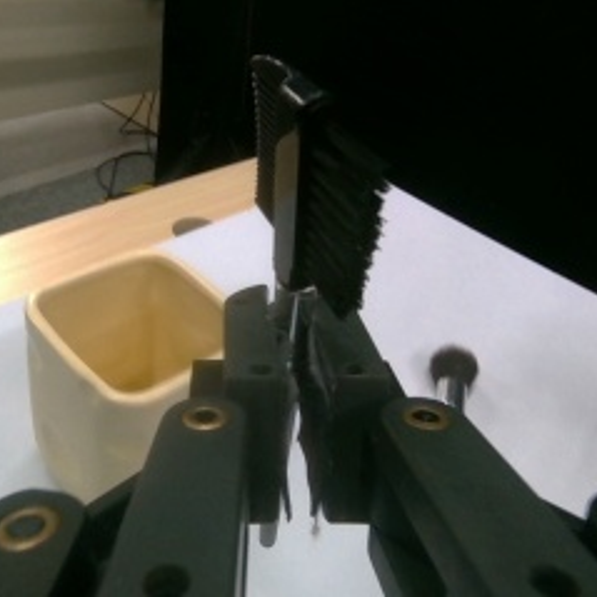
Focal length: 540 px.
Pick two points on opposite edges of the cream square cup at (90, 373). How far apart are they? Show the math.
Physical size ≈ 11.2 cm
Endpoints: (40, 446), (171, 257)
Size in the image = √((171 - 40)² + (446 - 257)²) = 230 px
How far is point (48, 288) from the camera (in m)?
0.237
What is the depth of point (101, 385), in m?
0.202
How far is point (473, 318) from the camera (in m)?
0.467
